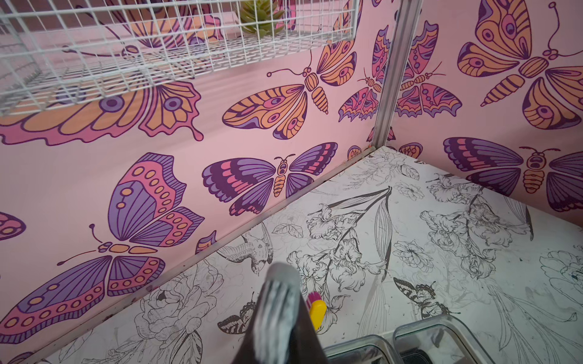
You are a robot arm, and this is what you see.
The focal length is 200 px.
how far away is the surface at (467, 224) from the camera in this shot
Estimated at 416 millimetres.
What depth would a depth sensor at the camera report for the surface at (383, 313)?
It's roughly 309 millimetres from the lens.
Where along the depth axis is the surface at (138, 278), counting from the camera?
372 millimetres or so.
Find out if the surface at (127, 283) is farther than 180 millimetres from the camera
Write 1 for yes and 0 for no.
1
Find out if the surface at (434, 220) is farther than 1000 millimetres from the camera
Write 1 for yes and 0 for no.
0
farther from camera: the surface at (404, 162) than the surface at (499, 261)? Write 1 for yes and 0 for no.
1
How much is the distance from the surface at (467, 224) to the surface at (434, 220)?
approx 58 millimetres
